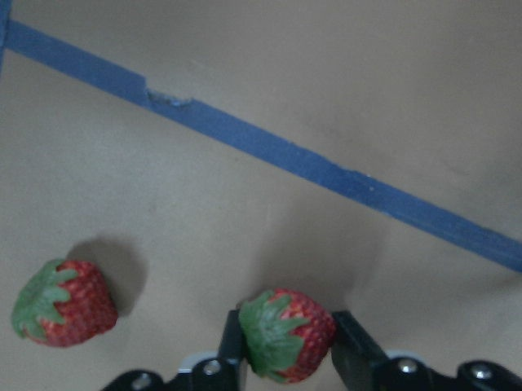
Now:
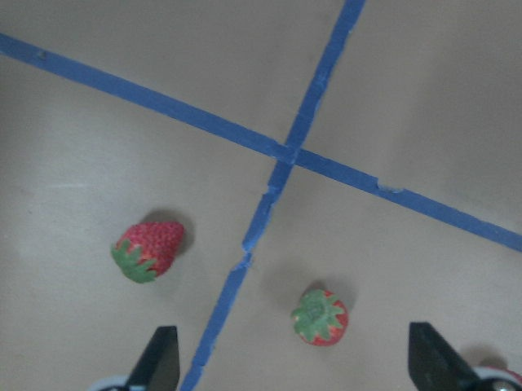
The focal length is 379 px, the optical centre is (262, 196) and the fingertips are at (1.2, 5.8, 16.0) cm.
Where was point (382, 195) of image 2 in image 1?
[156, 109]
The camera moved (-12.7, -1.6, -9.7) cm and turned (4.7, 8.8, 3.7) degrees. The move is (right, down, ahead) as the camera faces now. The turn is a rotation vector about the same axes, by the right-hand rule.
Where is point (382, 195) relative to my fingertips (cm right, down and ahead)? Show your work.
Match in image 1: (156, 109)
Lens distortion: small
Corrected for the turn = (156, 109) rotated by (-4.7, -8.8, -3.7) degrees = (87, 146)
Parallax in x = 87 - 382 = -295 px
Pixels from centre = 87 - 262 = -175 px
Depth = (focal length * move right - pixels from centre * move ahead) / parallax = (379 * (-12.7) - (-175) * (-9.7)) / (-295) = (-4813.3 - 1697.5) / (-295) = -6510.8 / (-295) = 22.1 cm
Right of the camera = (x - centre x) * depth / focal length = (382 - 262) * 22.1 / 379 = 7.0 cm
Down from the camera = (y - centre y) * depth / focal length = (195 - 196) * 22.1 / 379 = -0.1 cm
From the fingertips = (right, down, depth) - fingertips = (7.0, -0.1, 22.1) - (1.2, 5.8, 16.0) = (5.8, -5.9, 6.1) cm
Between the fingers? no
